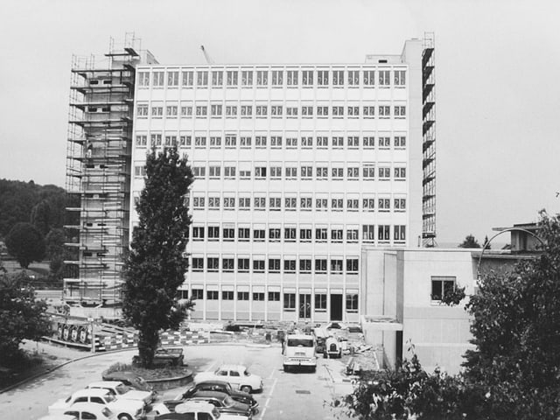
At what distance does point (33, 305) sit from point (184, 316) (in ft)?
27.7

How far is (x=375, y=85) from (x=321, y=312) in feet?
94.1

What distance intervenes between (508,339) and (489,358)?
2.17ft

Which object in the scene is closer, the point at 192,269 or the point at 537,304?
the point at 537,304

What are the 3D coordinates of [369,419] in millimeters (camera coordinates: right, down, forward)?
(2121, 4956, 14016)

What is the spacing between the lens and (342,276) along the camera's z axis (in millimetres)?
71875

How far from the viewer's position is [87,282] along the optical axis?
75.9 meters

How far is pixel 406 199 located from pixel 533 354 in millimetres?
59389

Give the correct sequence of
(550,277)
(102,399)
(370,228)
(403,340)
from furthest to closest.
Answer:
(370,228)
(403,340)
(102,399)
(550,277)

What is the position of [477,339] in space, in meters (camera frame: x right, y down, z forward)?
(4.96, 3.26, 14.89)

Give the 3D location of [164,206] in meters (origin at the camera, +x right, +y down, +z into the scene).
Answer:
(-6.67, -0.18, 34.09)

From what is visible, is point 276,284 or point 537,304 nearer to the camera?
point 537,304

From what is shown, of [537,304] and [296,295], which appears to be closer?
[537,304]

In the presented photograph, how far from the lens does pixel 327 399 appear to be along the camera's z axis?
29812 mm

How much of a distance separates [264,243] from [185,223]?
38.3m

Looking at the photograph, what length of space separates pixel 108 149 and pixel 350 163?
31.4 m

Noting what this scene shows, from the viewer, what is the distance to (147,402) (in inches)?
1050

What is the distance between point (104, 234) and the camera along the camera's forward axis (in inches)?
2997

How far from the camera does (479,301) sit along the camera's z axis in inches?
580

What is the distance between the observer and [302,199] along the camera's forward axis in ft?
239

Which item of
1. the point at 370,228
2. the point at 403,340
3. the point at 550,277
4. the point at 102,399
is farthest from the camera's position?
the point at 370,228

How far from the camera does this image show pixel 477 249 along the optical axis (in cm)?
3262

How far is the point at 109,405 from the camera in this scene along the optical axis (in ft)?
80.9
